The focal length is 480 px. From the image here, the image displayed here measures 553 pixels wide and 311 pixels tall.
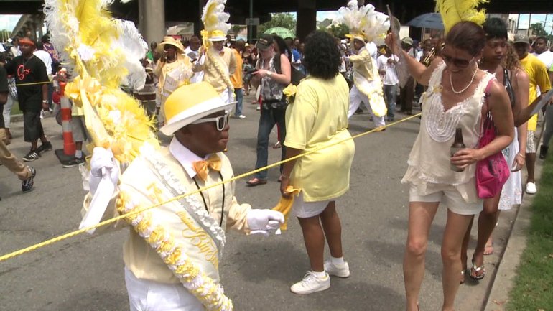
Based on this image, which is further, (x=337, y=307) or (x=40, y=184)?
(x=40, y=184)

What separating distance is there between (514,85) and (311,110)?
153 cm

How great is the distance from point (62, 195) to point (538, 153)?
23.6 ft

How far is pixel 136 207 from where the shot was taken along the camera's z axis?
6.20 ft

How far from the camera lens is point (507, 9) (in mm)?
39438

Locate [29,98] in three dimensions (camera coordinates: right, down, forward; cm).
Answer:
(-383, -89, 745)

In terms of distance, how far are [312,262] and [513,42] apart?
3.44 m

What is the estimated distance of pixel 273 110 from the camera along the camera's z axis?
606 cm

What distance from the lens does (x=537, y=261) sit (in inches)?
155

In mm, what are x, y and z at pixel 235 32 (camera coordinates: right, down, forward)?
(-5943, -17674, 69188)

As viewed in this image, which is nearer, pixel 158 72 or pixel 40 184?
pixel 40 184

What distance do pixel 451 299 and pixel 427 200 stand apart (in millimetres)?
667

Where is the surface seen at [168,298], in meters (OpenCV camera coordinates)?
(-0.46, 0.61, 2.04)

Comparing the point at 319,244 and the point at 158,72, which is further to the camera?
the point at 158,72

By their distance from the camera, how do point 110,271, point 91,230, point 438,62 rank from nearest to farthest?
point 91,230, point 438,62, point 110,271

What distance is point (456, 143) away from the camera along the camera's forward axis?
277 centimetres

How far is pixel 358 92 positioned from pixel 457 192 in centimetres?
635

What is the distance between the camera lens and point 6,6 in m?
36.0

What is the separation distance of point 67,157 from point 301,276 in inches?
196

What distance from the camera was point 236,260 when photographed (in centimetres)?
407

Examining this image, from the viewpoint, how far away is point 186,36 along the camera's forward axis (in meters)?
51.8

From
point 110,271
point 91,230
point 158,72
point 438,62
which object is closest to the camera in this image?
point 91,230

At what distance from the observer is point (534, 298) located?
3395mm
